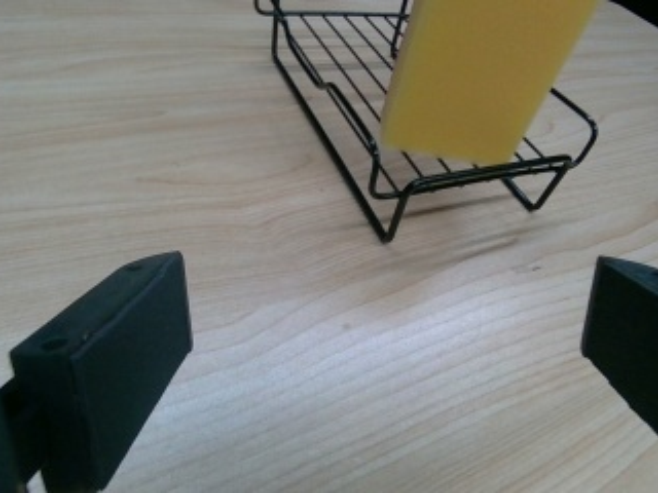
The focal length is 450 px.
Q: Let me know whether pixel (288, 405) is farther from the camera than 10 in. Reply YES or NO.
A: NO.
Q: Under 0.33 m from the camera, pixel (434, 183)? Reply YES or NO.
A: YES.
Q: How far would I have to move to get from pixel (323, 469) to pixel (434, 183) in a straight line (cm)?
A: Approximately 12.9 cm.
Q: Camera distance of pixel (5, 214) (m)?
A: Looks like 0.208 m.
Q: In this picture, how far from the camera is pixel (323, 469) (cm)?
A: Estimated at 16.1 cm.
